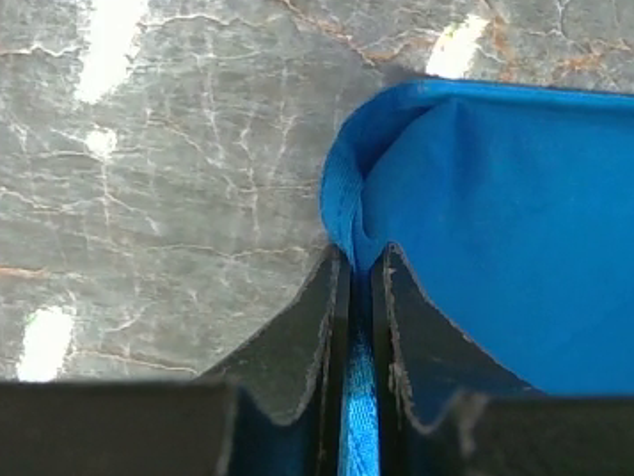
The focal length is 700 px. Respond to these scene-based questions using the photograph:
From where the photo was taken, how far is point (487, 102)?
0.662 feet

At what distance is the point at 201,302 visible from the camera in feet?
0.794

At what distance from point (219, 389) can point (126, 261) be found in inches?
8.11

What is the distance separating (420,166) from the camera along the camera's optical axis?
0.194 metres

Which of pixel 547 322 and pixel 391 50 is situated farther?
pixel 547 322

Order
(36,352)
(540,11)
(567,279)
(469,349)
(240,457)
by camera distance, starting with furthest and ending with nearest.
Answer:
(36,352), (567,279), (540,11), (469,349), (240,457)

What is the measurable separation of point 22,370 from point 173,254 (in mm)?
74

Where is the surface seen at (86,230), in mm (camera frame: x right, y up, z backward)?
(-73, 3, -228)

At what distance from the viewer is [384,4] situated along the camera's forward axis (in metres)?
0.190

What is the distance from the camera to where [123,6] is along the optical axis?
7.56 inches

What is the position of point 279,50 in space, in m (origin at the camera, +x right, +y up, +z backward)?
(-0.011, 0.054, -0.197)

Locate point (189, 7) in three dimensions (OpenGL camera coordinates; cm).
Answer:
(-3.6, 6.4, -19.2)

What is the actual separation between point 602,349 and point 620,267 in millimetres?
32

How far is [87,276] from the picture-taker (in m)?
0.237

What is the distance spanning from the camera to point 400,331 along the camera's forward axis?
0.324 feet

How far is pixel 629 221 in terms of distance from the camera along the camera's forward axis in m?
0.213

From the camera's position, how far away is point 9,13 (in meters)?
0.194

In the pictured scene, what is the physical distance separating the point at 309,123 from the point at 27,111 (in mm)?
83

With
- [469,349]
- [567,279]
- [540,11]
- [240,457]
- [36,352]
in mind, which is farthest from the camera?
[36,352]

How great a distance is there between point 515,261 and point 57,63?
0.488 ft

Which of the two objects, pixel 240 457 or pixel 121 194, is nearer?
pixel 240 457

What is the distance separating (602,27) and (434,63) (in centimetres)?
5.0
